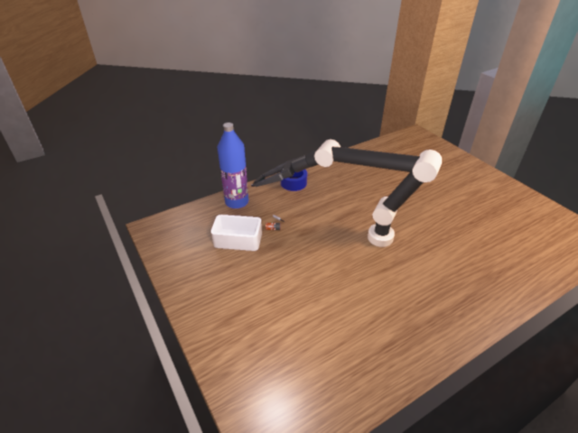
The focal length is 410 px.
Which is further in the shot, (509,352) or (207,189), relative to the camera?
(207,189)

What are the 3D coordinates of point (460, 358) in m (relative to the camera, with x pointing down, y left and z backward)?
(0.357, -0.429, -1.019)

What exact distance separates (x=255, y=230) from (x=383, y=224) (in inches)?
16.61

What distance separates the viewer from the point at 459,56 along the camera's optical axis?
6.868 feet

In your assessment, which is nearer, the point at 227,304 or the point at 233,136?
the point at 227,304

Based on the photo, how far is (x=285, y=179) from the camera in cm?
152.4

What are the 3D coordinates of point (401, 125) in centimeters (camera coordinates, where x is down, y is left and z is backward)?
(-51.7, -64.0, -231.2)

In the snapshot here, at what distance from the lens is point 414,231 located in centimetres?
137.4

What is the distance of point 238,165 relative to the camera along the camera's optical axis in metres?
1.360

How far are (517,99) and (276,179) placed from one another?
1.665 metres

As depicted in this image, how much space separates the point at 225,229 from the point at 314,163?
37.5cm

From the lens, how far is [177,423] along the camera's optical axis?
5.477 ft

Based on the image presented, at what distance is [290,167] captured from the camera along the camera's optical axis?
135.1 cm

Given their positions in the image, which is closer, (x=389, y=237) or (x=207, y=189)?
(x=389, y=237)

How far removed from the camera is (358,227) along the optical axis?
1389mm

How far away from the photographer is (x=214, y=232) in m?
1.305

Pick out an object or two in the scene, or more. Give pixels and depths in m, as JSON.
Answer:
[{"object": "bottle", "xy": [233, 168], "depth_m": 1.358}, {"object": "bin", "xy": [237, 228], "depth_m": 1.373}]

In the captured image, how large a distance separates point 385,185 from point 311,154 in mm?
400
